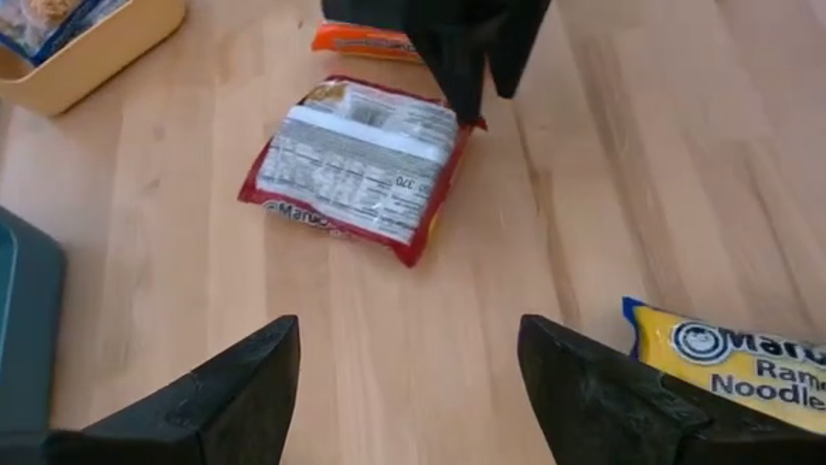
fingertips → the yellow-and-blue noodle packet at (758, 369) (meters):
0.18
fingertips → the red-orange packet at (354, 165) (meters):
0.20
